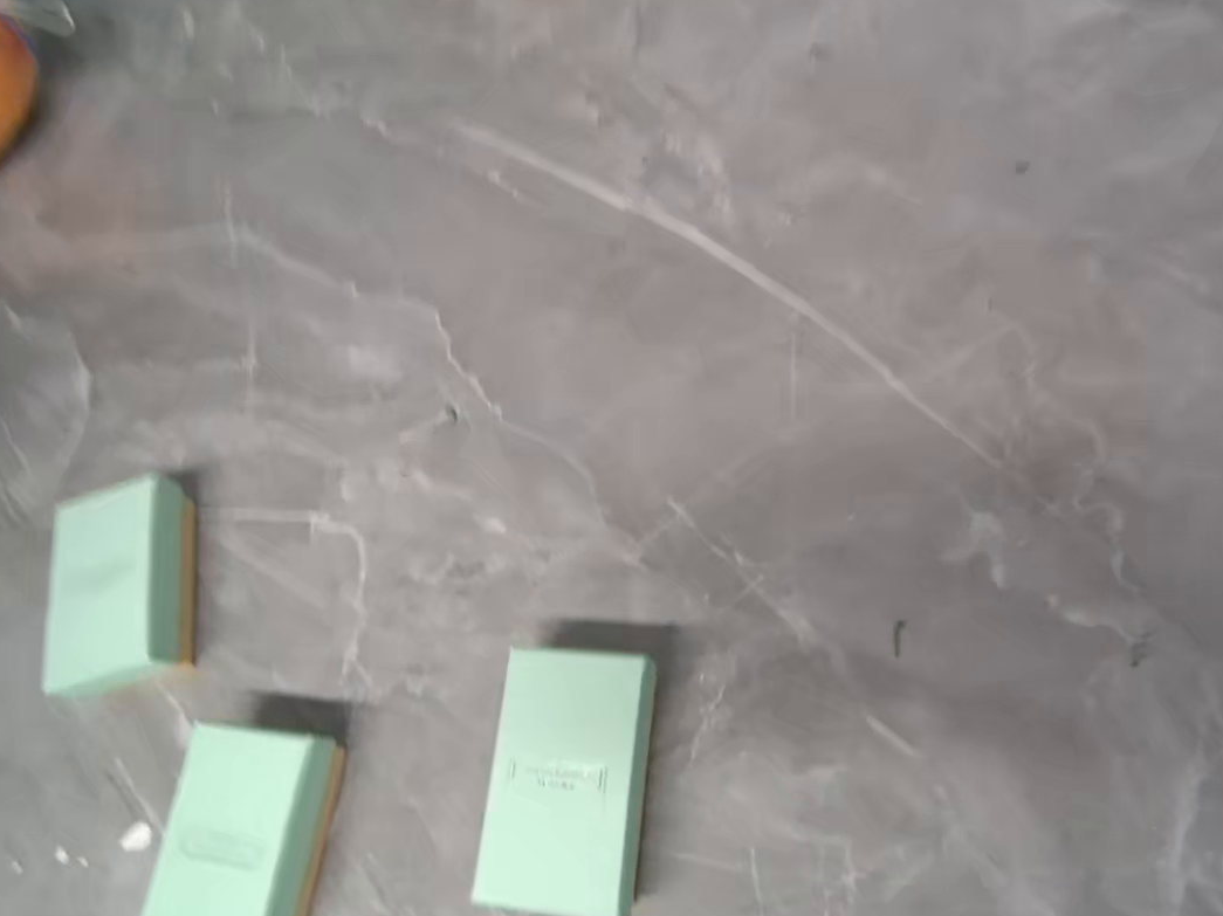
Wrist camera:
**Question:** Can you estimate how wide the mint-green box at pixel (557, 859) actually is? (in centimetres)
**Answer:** 5.2

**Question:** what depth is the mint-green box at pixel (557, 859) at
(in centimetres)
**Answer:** 25.6

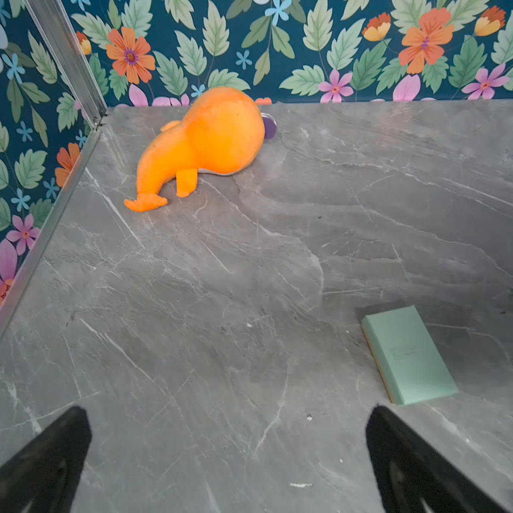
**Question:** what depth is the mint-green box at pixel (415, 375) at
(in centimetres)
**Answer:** 27.4

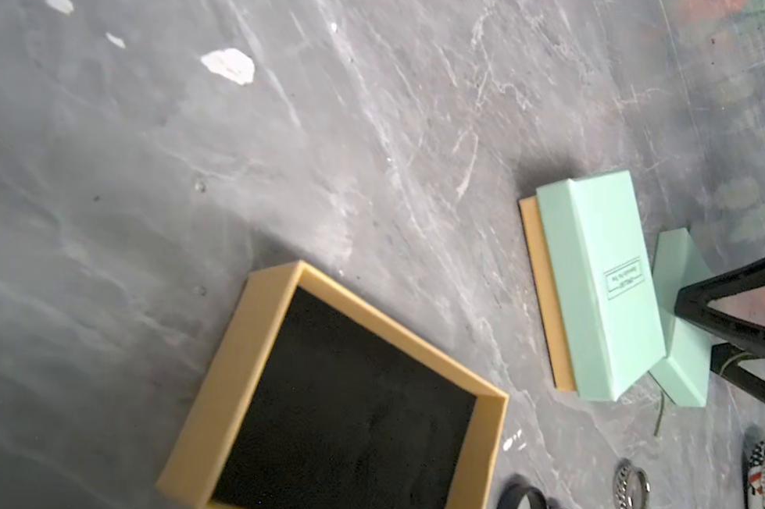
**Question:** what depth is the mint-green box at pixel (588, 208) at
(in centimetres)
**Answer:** 19.7

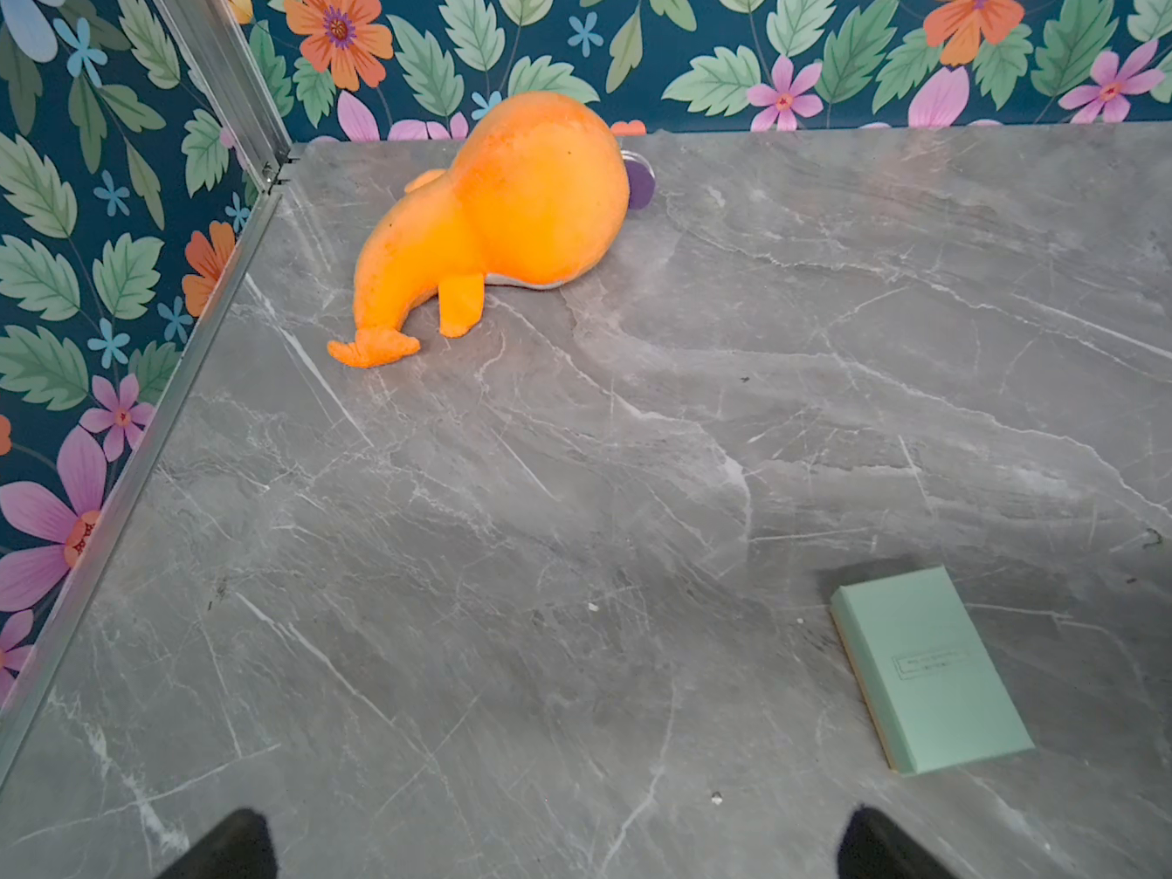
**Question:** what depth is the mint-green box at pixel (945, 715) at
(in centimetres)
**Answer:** 25.5

